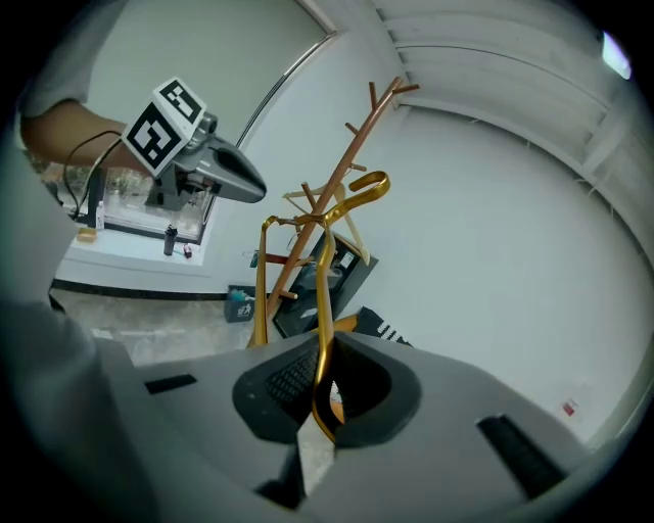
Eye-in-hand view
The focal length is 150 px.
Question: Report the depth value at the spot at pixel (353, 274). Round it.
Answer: Around 106 centimetres

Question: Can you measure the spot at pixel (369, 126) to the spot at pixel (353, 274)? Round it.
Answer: Around 86 centimetres

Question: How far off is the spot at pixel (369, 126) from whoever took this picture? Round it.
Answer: Around 39 centimetres

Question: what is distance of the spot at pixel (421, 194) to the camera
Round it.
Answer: Around 115 centimetres

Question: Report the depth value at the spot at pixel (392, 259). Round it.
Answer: Around 124 centimetres

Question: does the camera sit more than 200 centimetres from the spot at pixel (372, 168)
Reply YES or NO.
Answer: NO

